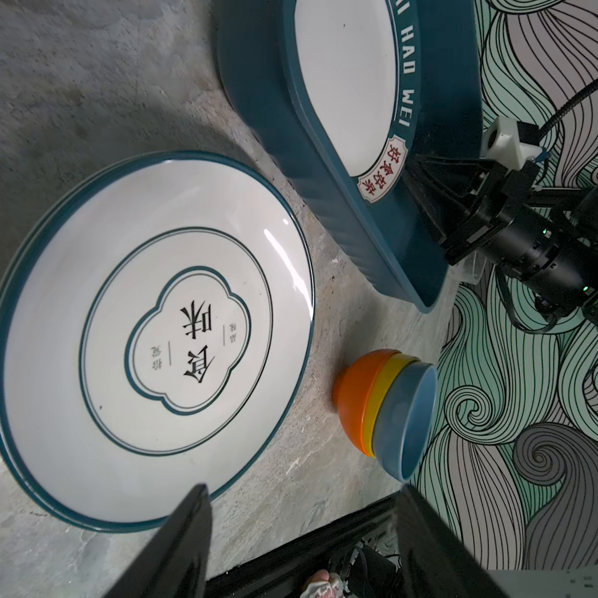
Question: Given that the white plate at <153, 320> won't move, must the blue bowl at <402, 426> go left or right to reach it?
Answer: left

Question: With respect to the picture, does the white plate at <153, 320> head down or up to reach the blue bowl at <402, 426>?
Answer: down

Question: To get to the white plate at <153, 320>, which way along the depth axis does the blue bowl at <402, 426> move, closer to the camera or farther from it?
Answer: closer

